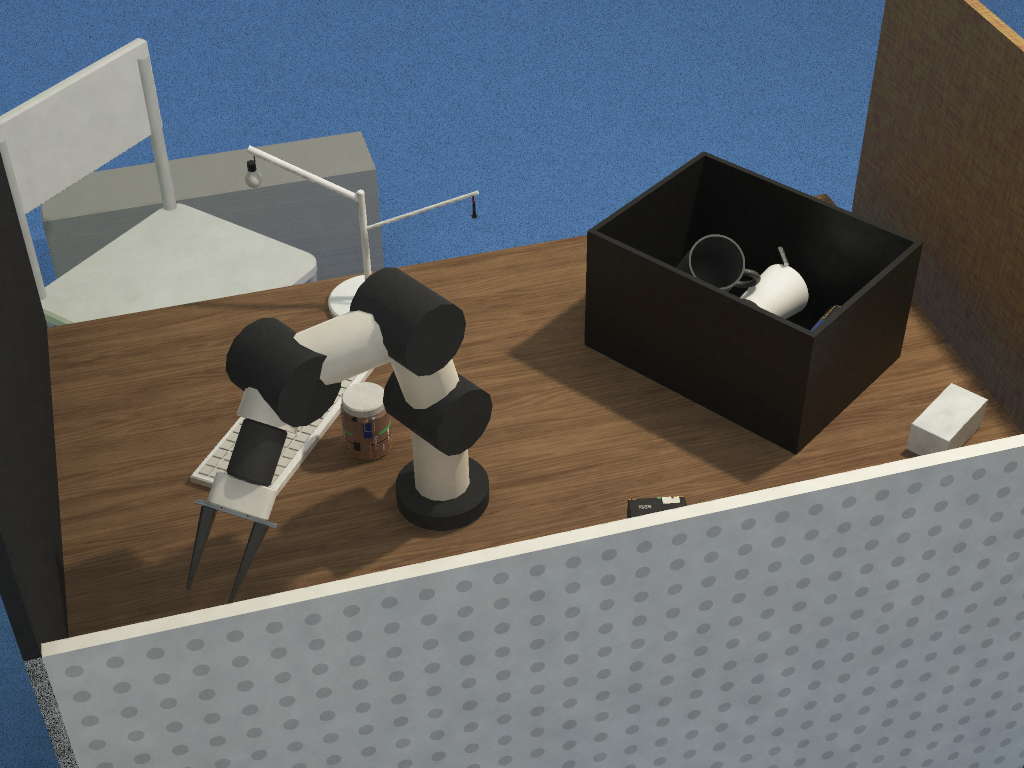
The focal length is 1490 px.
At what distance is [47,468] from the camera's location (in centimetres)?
205.6

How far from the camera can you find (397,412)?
1.988m

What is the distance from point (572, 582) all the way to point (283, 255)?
145.4 cm

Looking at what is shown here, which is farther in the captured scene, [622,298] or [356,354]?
[622,298]

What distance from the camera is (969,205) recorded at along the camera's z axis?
7.744ft

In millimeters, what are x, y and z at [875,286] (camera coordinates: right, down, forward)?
(523, -140, 2135)

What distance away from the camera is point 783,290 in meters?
2.276

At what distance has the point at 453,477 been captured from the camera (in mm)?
2044

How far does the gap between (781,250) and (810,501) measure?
591 millimetres

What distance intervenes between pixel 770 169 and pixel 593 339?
1.966 metres

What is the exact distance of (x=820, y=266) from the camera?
7.730 feet

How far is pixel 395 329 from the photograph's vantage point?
5.968 feet

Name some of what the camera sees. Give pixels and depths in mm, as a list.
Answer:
- bulb (252, 175): 2320 mm
- mug (718, 263): 2326 mm

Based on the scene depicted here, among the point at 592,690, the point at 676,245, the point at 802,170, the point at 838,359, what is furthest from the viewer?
the point at 802,170

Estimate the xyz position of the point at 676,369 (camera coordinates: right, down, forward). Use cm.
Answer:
(25.1, -2.2, 226.4)

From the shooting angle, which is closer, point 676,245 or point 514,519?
point 514,519

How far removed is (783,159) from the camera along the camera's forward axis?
13.773 ft

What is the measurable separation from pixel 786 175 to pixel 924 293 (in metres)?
1.633
